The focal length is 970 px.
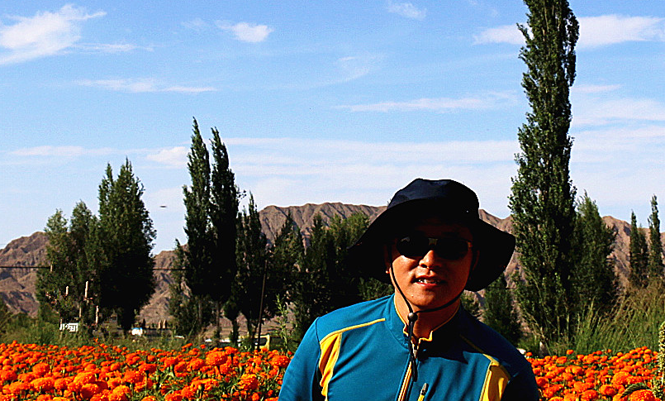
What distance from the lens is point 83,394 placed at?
3584 millimetres

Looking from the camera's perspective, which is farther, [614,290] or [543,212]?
[614,290]

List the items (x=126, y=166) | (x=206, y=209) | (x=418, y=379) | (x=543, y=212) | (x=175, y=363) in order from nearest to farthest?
(x=418, y=379) → (x=175, y=363) → (x=543, y=212) → (x=206, y=209) → (x=126, y=166)

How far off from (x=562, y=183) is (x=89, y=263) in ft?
93.7

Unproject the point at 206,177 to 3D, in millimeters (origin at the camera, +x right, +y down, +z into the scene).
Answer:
(-4494, -815, 34282)

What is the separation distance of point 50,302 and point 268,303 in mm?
13816

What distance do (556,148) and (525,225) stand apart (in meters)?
1.39

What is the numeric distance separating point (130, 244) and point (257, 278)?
8.09 m

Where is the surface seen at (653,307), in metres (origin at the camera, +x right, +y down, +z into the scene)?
(3.56, 1.20, 10.85)

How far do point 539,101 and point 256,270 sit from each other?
20176mm

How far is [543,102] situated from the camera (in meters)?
16.6

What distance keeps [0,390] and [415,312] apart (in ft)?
6.59

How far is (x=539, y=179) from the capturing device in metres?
16.3

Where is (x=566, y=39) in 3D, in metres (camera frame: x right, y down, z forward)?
(4.05, -2.79, 16.91)

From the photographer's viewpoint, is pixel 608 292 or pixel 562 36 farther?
pixel 608 292

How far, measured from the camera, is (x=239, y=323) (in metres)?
39.8

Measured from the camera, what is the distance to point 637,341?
31.6 ft

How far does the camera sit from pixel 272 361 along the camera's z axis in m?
5.91

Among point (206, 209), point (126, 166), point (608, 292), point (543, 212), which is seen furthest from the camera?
point (126, 166)

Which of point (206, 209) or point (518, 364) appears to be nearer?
point (518, 364)

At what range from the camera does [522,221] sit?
646 inches

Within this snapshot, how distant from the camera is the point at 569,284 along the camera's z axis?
1585 cm

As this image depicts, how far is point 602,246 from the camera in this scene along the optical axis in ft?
102
